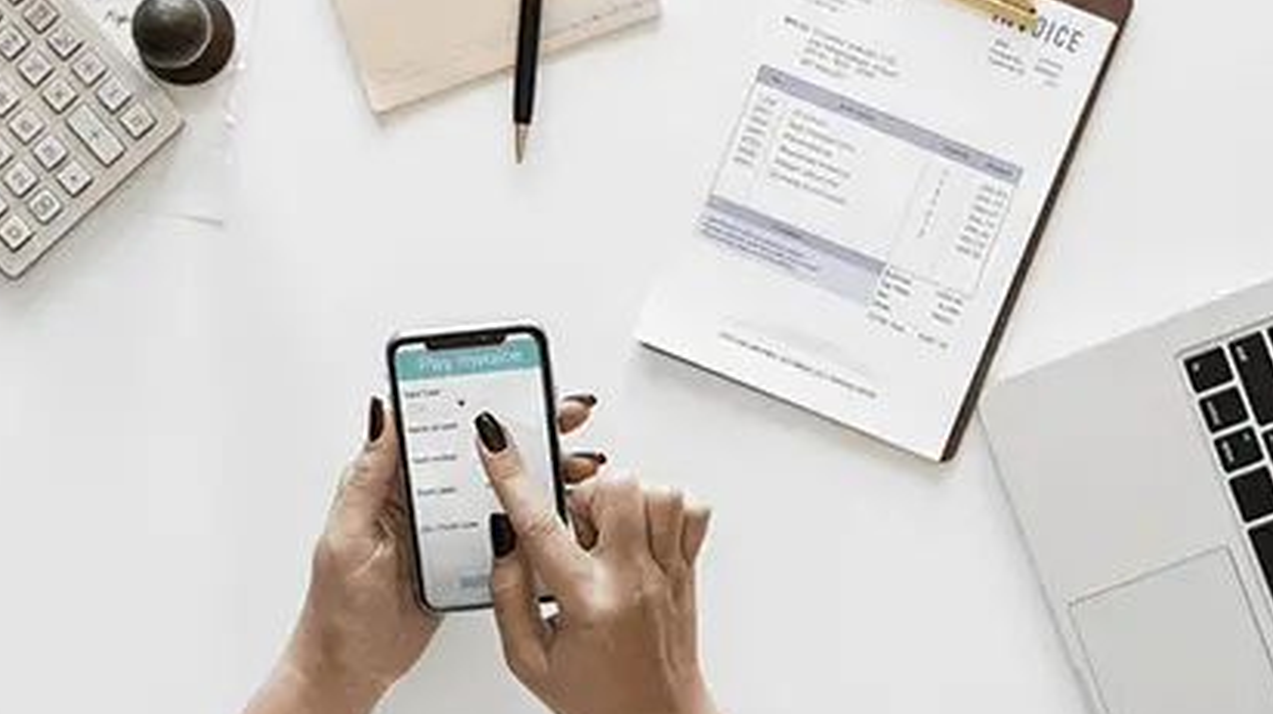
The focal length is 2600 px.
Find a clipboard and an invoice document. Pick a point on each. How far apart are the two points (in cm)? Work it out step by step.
Clipboard: pixel (1002, 4), depth ≈ 121.3 cm
Invoice document: pixel (879, 190), depth ≈ 121.8 cm
Difference in the image plane ≈ 10.3 cm
Depth difference = 121.8 - 121.3 = 0.5 cm
Straight-line distance = √(difference in the image plane² + depth difference²) = √(10.3² + 0.5²) = 10.3 cm
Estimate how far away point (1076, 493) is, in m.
1.209
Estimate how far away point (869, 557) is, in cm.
121.9
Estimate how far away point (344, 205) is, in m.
1.220
